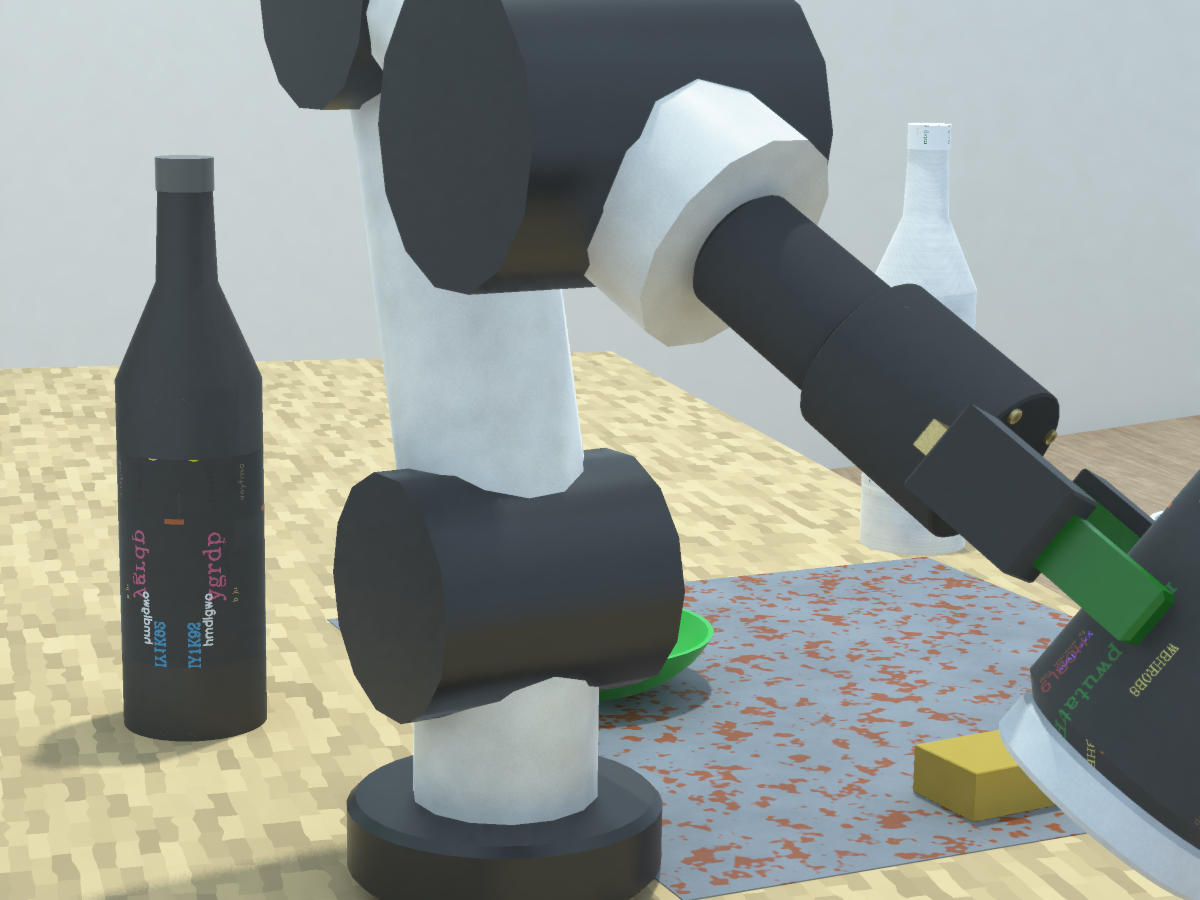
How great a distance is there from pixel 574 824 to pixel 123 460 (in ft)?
1.130

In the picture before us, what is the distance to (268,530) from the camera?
5.449 feet

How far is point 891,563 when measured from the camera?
62.52 inches

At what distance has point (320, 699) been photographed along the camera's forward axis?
4.149 ft

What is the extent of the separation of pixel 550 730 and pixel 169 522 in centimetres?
29.0

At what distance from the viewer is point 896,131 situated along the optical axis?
214.94 inches

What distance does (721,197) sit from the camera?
2.364 ft

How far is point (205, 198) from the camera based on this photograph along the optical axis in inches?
45.87

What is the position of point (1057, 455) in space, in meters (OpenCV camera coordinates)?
(1.149, 0.014, 5.723)

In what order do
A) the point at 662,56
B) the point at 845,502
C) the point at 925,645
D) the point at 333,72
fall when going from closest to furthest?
the point at 662,56
the point at 333,72
the point at 925,645
the point at 845,502

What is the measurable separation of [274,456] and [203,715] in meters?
0.753

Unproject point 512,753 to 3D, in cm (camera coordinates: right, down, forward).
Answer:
(-3.7, 12.9, 97.1)

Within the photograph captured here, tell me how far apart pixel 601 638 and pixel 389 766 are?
0.142 meters

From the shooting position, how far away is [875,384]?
68.3cm

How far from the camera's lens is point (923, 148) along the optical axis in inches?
62.37

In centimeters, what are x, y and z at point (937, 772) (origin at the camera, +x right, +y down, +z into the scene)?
(16.4, 15.7, 110.9)

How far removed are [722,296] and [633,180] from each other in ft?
0.152

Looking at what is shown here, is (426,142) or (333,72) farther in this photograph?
(333,72)

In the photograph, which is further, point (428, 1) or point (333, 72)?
point (333, 72)

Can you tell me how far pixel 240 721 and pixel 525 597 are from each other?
31.4 cm

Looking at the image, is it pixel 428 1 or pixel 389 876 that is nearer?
pixel 428 1

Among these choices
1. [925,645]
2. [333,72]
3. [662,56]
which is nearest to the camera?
[662,56]

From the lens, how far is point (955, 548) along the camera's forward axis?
5.338 ft
